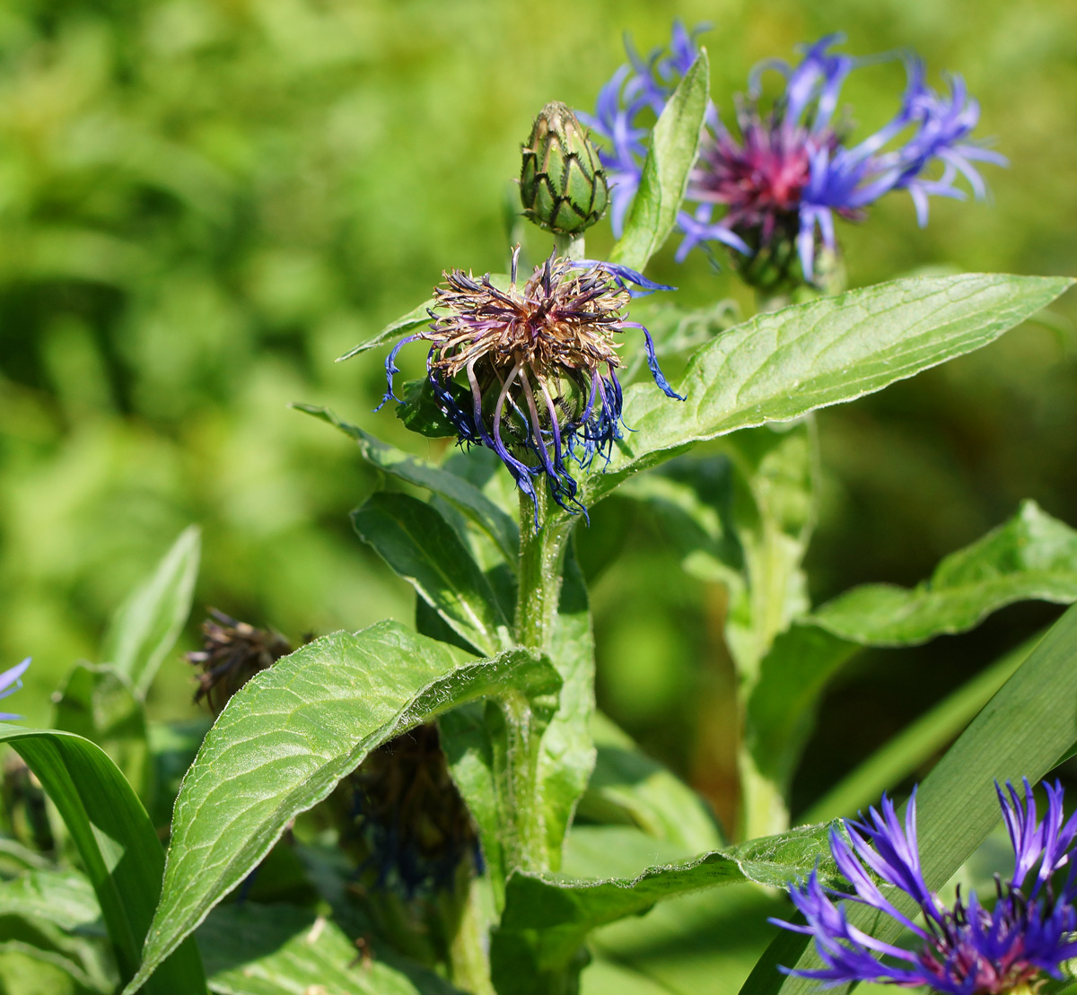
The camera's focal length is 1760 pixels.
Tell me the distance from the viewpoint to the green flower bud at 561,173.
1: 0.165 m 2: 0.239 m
2

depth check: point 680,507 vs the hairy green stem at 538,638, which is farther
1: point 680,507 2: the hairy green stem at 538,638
1

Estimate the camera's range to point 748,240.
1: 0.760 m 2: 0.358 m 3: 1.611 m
2

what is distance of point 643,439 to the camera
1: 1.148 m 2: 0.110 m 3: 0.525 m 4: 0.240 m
4

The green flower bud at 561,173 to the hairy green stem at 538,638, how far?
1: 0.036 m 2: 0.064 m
2

